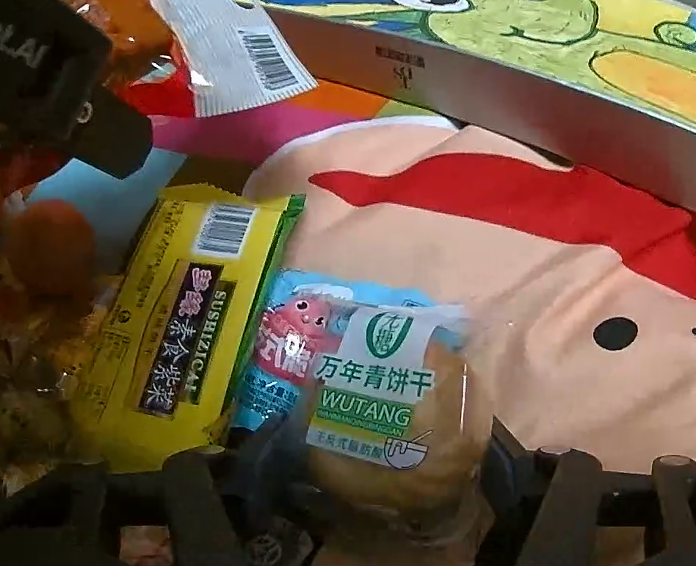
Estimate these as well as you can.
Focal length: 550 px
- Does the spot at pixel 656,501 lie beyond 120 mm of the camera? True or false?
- False.
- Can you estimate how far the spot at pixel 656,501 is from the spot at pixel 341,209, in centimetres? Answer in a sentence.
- The direct distance between the spot at pixel 341,209 and the spot at pixel 656,501 works out to 15.5 cm.
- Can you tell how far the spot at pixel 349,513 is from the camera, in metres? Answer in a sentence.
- The estimated depth of the spot at pixel 349,513 from the camera is 0.120 m.
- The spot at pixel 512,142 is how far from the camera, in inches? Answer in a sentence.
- The spot at pixel 512,142 lies at roughly 8.6 in from the camera.
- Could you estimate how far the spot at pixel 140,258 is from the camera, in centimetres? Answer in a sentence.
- The spot at pixel 140,258 is at a depth of 18.0 cm.
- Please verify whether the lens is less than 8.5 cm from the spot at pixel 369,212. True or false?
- False.
